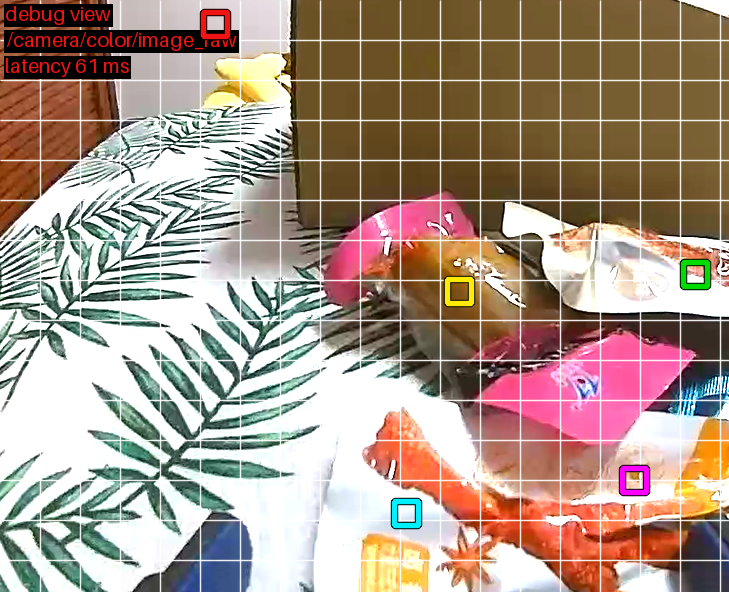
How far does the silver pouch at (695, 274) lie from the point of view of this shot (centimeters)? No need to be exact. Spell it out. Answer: Fifteen centimetres
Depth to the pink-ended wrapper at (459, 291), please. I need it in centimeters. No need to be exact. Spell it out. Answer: Fifteen centimetres
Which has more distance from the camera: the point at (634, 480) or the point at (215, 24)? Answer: The point at (215, 24)
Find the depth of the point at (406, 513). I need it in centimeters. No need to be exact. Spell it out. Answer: Ten centimetres
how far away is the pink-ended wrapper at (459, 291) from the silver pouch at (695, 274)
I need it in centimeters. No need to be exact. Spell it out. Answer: Eight centimetres
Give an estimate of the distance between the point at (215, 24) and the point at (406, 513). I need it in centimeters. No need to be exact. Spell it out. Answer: Two hundred twelve centimetres
